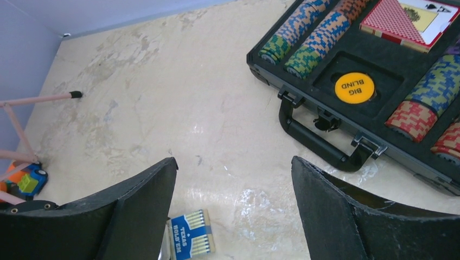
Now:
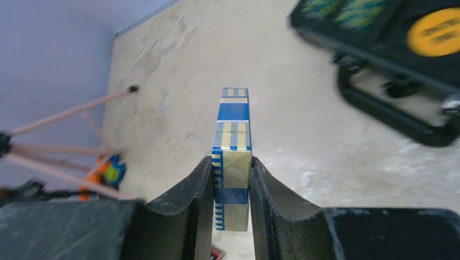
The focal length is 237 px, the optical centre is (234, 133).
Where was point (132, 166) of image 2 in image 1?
[56, 177]
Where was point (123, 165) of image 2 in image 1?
[45, 175]
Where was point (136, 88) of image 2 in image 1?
[81, 94]
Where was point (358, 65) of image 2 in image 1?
[297, 101]
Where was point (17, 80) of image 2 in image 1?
out of view
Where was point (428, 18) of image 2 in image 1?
[347, 76]
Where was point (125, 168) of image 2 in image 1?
[46, 178]
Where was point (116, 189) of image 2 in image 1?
[29, 200]
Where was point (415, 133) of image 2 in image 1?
[334, 160]
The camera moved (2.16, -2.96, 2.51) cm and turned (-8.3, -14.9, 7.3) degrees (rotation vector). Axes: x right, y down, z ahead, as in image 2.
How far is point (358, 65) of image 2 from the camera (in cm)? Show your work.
In image 1: (297, 101)
Lens distortion: small
With the camera's turn undone = (297, 101) rotated by (8.3, 14.9, -7.3) degrees = (365, 46)
Disparity in y = 46 - 65 = -19 px
Pixels from centre = 46 - 133 = -87 px
Depth = (focal length * move down - pixels from centre * move ahead) / disparity = (237 * (-2.96) - (-87) * 2.51) / (-19) = (-701.52 - (-218.37)) / (-19) = -483.15 / (-19) = 25.4 cm
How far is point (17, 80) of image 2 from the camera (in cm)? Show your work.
In image 1: out of view, so can't triangulate
Estimated depth ~ 65.4 cm
